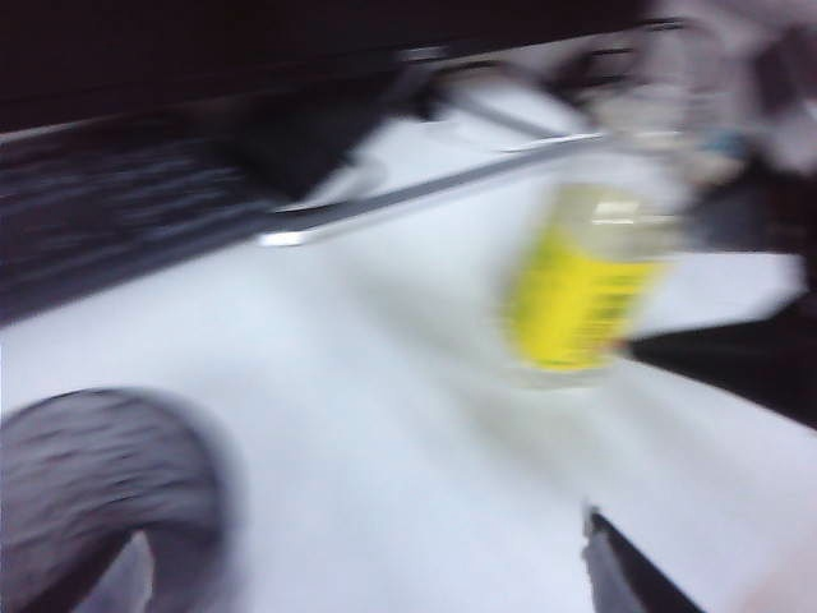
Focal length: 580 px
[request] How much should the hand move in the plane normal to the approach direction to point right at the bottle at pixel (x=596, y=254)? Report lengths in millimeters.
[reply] It's 86mm right and 25mm down.
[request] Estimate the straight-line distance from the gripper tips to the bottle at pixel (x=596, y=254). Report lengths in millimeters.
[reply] I'd put it at 195mm.
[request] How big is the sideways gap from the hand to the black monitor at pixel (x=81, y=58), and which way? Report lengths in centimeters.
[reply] It comes to 15.7cm left.
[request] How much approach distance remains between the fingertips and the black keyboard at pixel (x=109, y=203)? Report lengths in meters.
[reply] The black keyboard at pixel (x=109, y=203) is 0.261m ahead.
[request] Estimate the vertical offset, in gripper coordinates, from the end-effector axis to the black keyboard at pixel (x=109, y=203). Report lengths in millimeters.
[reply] Shift 32mm down.
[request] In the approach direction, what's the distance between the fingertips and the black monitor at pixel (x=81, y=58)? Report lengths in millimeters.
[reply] Roughly 238mm.
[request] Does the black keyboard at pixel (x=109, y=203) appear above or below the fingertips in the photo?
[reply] The black keyboard at pixel (x=109, y=203) appears above the fingertips in the photo.
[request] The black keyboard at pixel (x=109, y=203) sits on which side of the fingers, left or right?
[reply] Looks like left.
